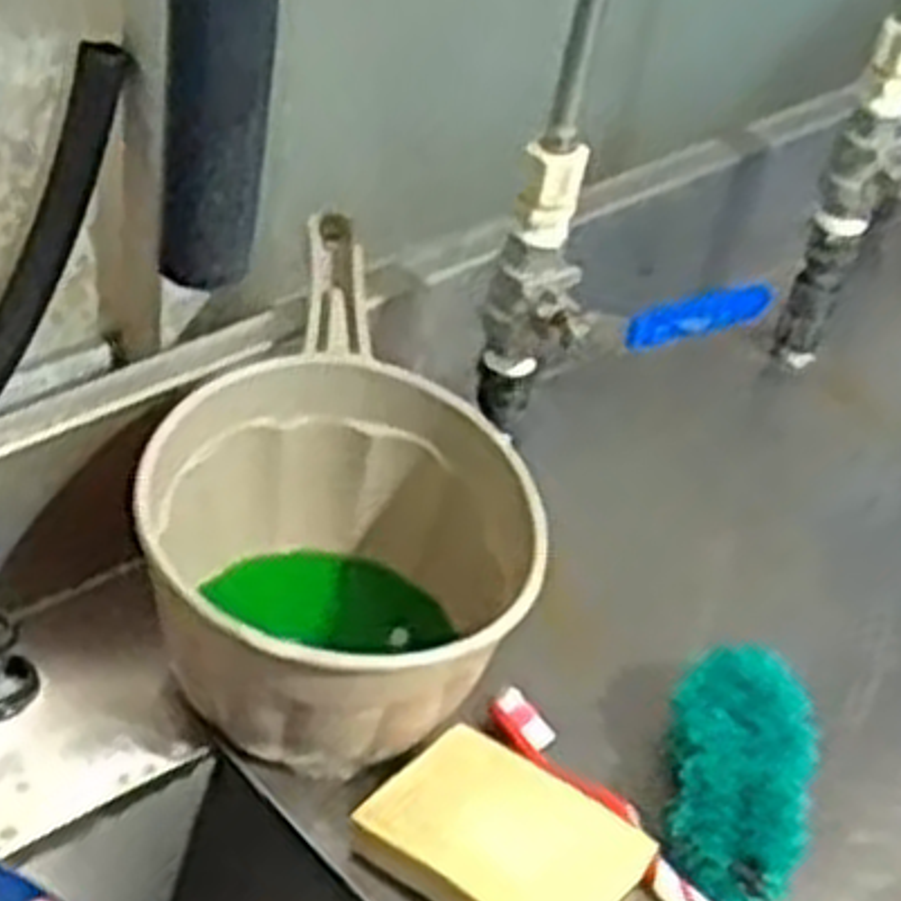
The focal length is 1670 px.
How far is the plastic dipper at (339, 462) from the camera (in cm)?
76.5
